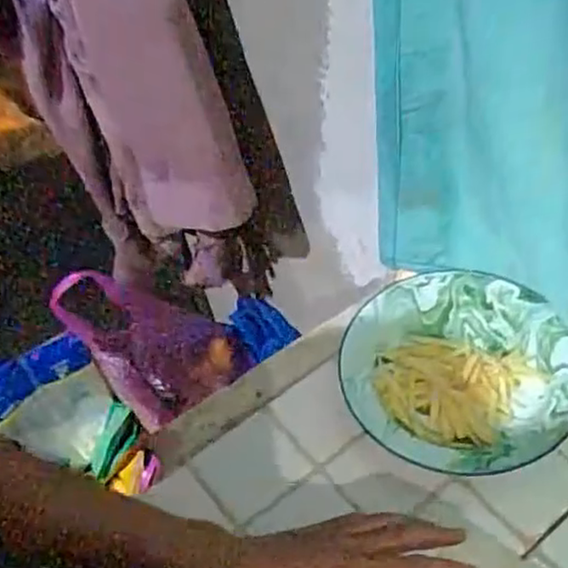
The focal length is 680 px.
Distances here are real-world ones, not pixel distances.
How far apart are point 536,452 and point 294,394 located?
0.23 meters

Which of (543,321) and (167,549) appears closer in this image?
(167,549)

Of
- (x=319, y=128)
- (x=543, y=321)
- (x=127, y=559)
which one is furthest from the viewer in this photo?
(x=319, y=128)

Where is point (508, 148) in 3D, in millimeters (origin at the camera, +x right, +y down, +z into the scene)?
(197, -119, 590)

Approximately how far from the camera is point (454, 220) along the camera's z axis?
668mm

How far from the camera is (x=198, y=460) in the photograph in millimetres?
587

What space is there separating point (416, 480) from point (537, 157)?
0.965ft

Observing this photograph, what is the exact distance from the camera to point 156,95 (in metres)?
0.69

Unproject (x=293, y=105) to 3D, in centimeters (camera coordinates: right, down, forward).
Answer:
(1.1, -17.4, 68.5)

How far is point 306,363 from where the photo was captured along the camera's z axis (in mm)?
654

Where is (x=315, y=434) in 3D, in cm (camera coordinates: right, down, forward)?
(3.0, 14.0, 62.1)

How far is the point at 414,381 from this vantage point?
599 mm

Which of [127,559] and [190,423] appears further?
[190,423]

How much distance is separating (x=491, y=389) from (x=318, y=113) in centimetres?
31.5

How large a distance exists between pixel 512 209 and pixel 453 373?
0.16 m

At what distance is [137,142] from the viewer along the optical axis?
0.75 metres

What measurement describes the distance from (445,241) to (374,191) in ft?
0.32

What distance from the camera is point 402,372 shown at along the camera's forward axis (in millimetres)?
605

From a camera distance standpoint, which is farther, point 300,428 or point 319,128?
point 319,128

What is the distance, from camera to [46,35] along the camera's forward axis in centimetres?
68.4

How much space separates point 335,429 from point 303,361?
0.07m

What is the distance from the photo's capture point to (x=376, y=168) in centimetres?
70.6

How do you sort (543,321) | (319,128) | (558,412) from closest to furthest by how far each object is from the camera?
(558,412), (543,321), (319,128)
